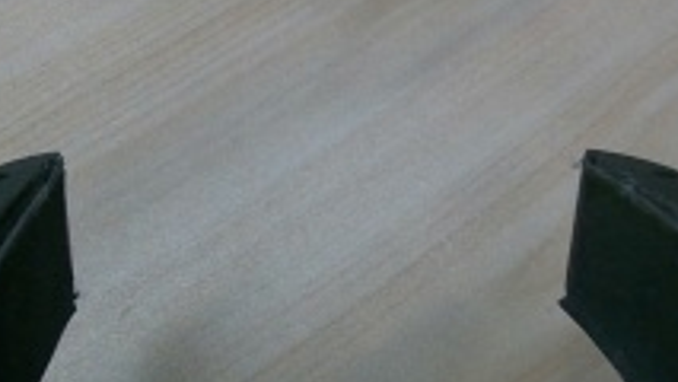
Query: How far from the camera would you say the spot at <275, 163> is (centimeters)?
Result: 14.3 cm
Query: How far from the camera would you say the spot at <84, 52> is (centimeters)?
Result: 15.2 cm
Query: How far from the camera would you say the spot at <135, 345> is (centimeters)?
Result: 12.7 cm
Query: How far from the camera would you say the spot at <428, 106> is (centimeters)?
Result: 15.0 cm
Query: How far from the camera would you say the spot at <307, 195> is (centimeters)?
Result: 14.0 cm
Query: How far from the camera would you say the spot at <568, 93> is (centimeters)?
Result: 15.3 cm
